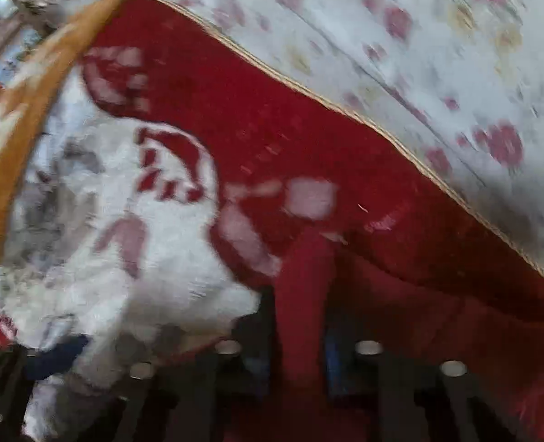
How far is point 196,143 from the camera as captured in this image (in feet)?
0.764

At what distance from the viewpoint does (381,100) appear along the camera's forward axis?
163 mm

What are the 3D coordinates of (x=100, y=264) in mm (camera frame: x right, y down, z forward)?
(-140, 34, 194)

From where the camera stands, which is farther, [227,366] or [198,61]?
[198,61]

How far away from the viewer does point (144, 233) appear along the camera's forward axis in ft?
0.641

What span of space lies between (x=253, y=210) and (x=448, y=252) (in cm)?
12.1

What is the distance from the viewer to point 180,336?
14.3 cm

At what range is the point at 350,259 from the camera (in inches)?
5.73

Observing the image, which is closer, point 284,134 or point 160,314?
point 160,314

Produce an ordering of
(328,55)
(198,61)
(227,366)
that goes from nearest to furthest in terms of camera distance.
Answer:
(227,366) → (328,55) → (198,61)

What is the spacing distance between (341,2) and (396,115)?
3.51 inches

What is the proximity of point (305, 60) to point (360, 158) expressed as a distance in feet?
0.308

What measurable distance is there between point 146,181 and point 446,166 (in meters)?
0.237

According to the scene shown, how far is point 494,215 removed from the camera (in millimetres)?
131

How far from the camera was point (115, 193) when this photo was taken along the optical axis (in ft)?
0.792

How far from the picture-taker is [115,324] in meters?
0.152

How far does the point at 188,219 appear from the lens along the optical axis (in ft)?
0.599

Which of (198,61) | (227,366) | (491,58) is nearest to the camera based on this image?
(227,366)

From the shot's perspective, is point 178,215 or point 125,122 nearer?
point 178,215

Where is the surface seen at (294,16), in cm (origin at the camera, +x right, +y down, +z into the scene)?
(1.4, -16.1, 17.7)

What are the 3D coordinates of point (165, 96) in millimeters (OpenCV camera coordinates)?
(-110, -125, 250)

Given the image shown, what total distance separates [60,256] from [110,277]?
0.097 m

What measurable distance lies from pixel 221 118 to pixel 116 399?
227 millimetres
